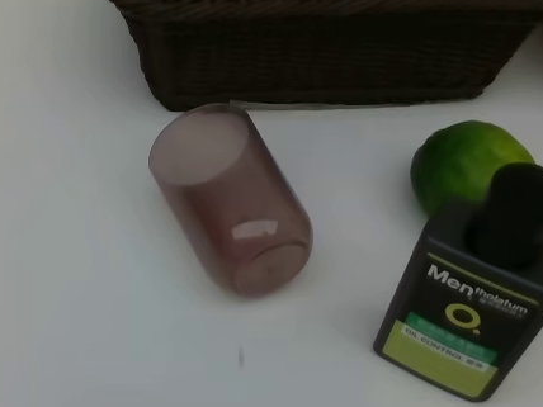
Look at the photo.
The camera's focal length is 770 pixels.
Between the dark green bottle located at (486, 278) and the mauve cup located at (244, 221), which has the smaller pixel column number, counting from the image's left edge: the dark green bottle located at (486, 278) or the mauve cup located at (244, 221)?

The mauve cup.

Placing cropped thumbnails of the green fruit located at (458, 161) and the mauve cup located at (244, 221) side by side in their original left-to-right order, which would be at the right end, the mauve cup located at (244, 221) or the green fruit located at (458, 161)?

The green fruit.

A card covers exactly one half of the image, right or left. Which half must it be if the dark green bottle located at (486, 278) is showing?

Left.

